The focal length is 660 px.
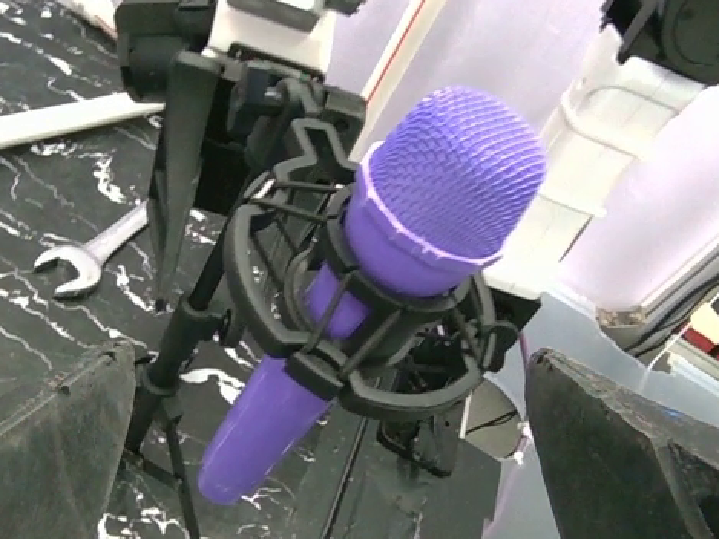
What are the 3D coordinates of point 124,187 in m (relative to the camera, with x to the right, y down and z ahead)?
(-0.218, -0.076, 0.609)

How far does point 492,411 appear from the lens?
63.7 centimetres

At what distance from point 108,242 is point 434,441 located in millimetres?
320

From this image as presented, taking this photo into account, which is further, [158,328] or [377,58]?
[377,58]

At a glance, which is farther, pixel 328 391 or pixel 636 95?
pixel 636 95

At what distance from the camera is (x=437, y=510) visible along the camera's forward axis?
52.2 cm

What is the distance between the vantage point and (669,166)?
2.445 ft

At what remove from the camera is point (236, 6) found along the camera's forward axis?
29.8 centimetres

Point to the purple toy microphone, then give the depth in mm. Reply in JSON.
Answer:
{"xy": [443, 196], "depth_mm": 172}

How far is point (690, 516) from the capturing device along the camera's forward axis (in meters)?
0.081

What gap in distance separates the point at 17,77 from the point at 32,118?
0.104 meters

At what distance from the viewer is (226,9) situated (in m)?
0.302

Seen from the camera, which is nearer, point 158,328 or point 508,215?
point 508,215

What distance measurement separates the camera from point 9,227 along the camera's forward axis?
51.3 cm

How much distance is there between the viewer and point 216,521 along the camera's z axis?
431mm

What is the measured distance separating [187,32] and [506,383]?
19.17 inches

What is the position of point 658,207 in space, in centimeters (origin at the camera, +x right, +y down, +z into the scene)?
(34.5, -7.2, 77.6)

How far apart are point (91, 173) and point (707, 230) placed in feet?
2.211
